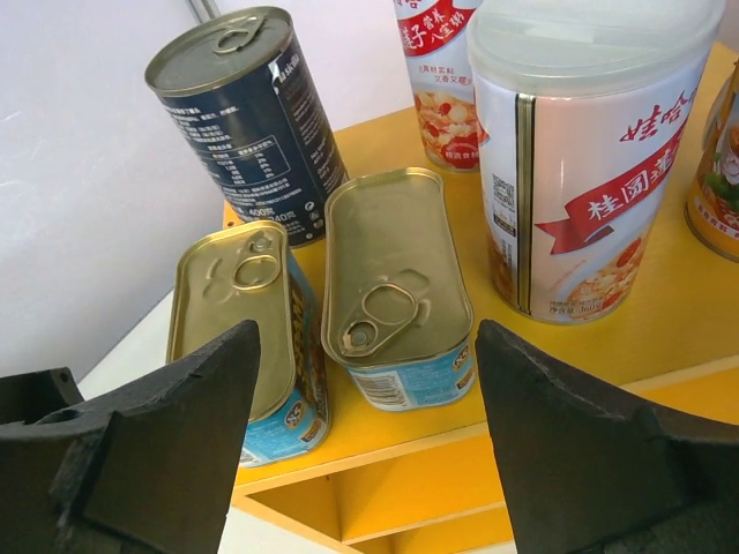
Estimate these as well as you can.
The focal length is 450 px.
Q: Depth of point (348, 398) minus depth of point (410, 279)? Report lengths in millimetres. Format: JSON
A: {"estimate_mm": 27}
Q: I'm wondering how far point (348, 398) is from the counter near (375, 139). Report lengths in millimetres. Format: JSON
A: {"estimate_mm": 192}
Q: At what distance from the camera does the counter near (375, 139) appear? Report lengths in millimetres. Format: JSON
A: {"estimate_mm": 319}
Q: Work out how far point (293, 427) is from the camera's viewpoint. Report lengths in millimetres. Format: JSON
A: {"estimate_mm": 171}
Q: Which is nearest the camera out of point (633, 172) and point (681, 50)? Format: JSON
A: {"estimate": "point (681, 50)"}
Q: Which is the more distant of point (529, 177) and point (118, 409)? Format: JSON
A: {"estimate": "point (529, 177)"}
Q: Straight-line distance, point (529, 177) to point (293, 427)? Report lengths in millimetres. Format: JSON
A: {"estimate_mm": 123}
